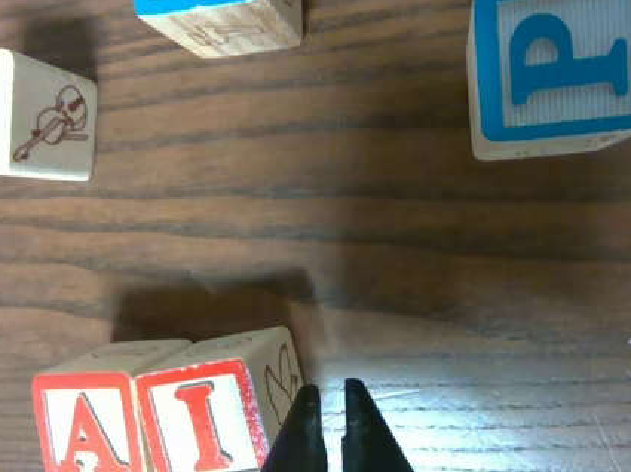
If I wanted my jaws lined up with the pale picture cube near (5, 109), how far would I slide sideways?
left by 0.076 metres
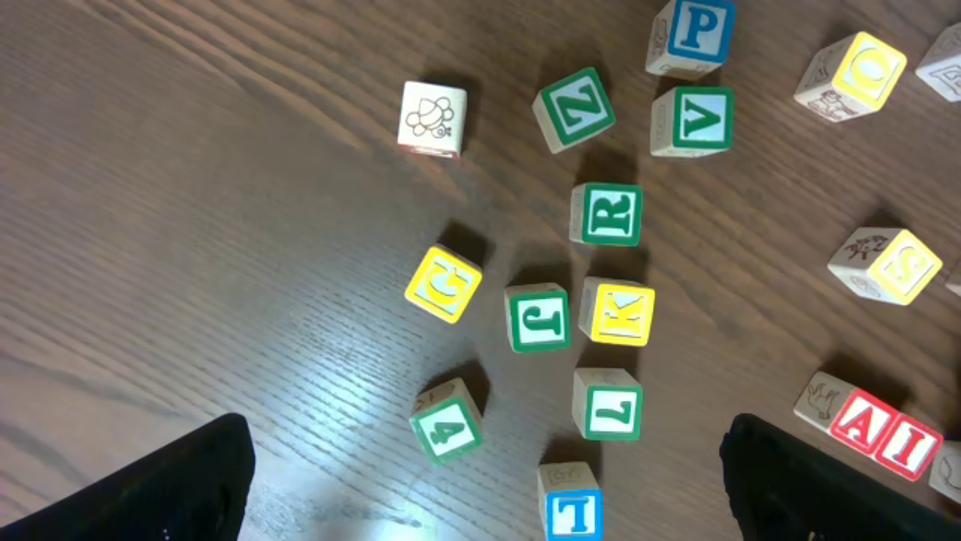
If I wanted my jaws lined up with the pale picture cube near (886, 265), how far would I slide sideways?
right by 0.209 metres
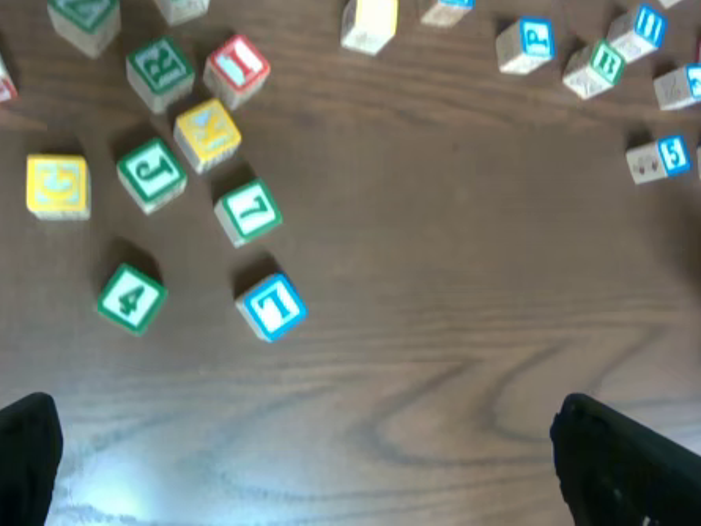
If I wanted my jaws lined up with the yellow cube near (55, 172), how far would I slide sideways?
left by 0.137 metres
